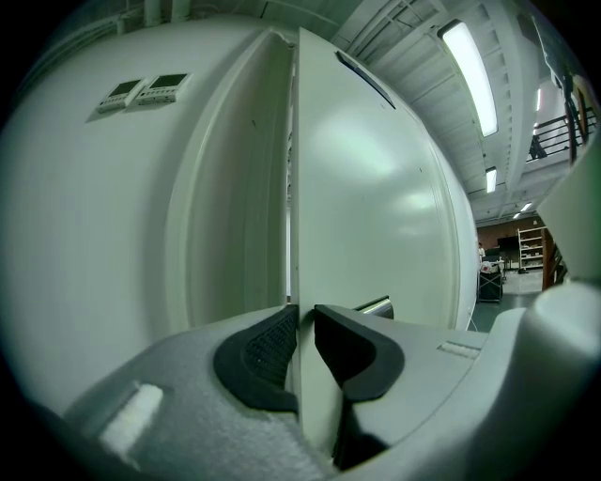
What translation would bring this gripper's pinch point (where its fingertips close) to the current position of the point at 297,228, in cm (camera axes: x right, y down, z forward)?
(-1.2, -6.1, 0.5)

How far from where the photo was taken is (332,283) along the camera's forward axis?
0.403 ft

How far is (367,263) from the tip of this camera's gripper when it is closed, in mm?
74

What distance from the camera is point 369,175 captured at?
15.9 centimetres

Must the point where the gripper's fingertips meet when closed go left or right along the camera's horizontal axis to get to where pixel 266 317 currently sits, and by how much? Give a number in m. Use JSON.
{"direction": "left", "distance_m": 0.030}

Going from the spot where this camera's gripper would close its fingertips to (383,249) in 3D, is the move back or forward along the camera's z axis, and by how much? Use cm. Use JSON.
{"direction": "forward", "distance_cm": 4.3}

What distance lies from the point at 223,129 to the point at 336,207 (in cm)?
17.4

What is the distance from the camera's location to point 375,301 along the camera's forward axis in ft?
0.463

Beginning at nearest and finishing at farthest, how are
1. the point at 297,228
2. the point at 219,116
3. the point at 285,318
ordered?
1. the point at 285,318
2. the point at 297,228
3. the point at 219,116

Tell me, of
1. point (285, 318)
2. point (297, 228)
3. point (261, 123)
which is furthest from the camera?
point (261, 123)

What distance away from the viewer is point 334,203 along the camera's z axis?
0.132m

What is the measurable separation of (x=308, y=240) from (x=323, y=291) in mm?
46

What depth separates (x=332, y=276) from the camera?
123mm

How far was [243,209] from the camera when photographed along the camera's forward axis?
0.480 ft

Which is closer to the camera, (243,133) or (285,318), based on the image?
(285,318)

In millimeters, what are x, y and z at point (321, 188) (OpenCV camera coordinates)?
(18, -46, 128)

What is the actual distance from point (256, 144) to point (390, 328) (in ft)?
0.738

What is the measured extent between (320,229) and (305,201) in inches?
1.09

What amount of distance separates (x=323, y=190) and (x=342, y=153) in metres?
0.060

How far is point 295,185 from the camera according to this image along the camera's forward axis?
0.118 meters

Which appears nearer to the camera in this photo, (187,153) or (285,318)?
(285,318)

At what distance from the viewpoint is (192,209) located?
0.122 metres

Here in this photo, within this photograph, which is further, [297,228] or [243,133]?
[243,133]

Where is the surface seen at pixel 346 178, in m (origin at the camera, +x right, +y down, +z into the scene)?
(0.049, -0.065, 0.143)

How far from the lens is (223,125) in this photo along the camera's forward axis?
0.142 metres

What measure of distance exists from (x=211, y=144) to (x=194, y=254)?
0.129 metres

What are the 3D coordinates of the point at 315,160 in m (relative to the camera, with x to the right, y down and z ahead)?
(0.014, -0.076, 0.128)
